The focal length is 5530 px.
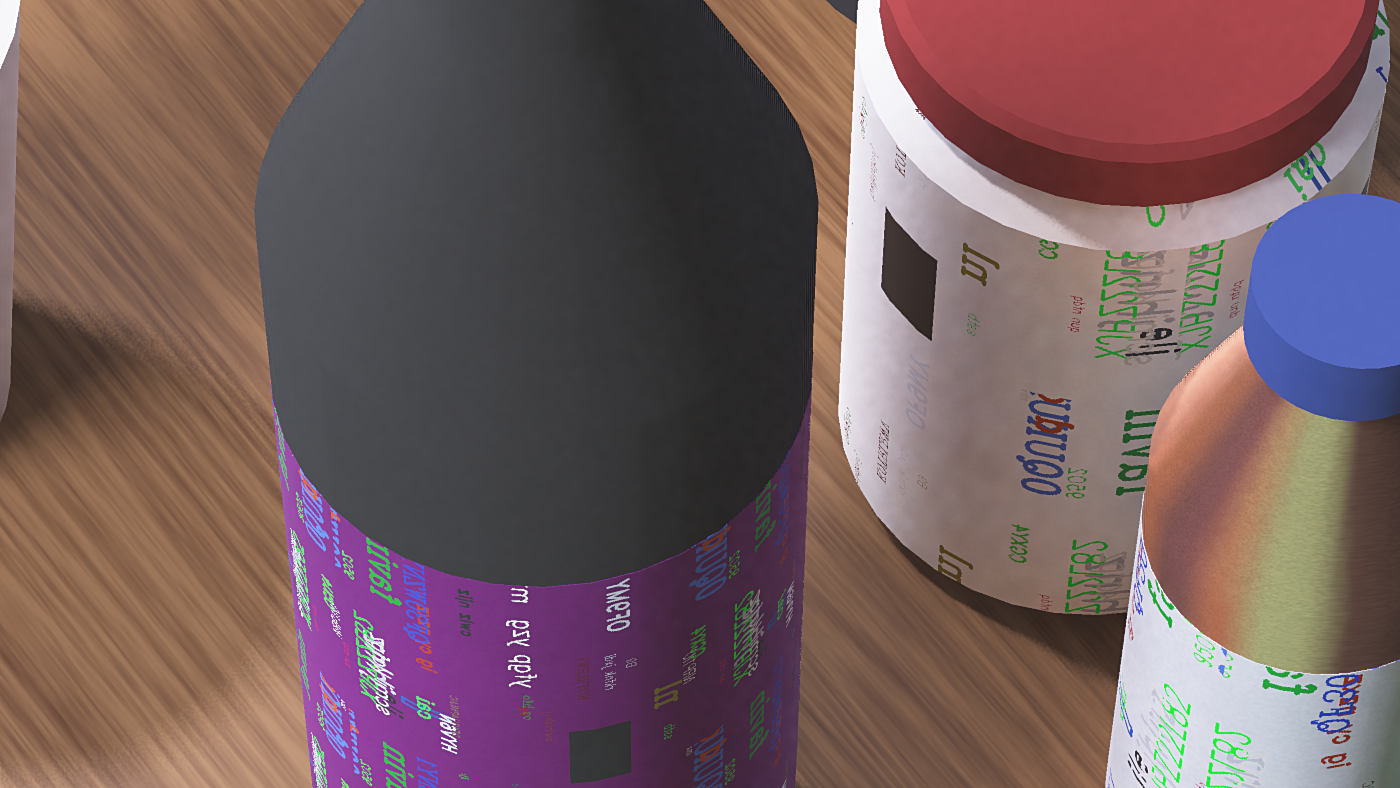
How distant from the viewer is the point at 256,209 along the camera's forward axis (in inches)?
29.27

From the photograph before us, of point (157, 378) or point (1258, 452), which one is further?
point (157, 378)

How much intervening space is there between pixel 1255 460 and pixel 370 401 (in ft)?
0.45

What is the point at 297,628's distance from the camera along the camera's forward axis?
81.8cm

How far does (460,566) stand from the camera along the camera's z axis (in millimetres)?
752

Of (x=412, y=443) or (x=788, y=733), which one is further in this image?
(x=788, y=733)

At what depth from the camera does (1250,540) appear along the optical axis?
0.80 metres

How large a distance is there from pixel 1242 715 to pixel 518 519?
139mm

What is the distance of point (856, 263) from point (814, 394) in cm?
6.5

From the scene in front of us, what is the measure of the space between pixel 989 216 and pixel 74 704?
0.18 m

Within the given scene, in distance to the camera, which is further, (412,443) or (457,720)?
(457,720)

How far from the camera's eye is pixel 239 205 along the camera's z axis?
3.198 feet

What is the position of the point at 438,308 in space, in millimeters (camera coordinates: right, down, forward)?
(-34, -11, 716)

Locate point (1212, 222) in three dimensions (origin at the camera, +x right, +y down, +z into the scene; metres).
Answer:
(0.077, -0.026, 0.836)

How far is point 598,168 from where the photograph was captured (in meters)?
0.70

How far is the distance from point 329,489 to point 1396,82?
301 millimetres

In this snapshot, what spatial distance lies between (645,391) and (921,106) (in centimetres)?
13.0

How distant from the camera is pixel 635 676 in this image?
77.8cm

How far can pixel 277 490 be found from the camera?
3.088 feet

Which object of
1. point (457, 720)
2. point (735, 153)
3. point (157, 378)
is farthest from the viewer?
point (157, 378)

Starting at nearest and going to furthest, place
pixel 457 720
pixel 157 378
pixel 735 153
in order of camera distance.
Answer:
1. pixel 735 153
2. pixel 457 720
3. pixel 157 378

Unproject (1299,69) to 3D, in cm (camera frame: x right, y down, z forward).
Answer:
(9.0, -4.9, 82.9)

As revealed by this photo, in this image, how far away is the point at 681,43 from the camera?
27.88 inches
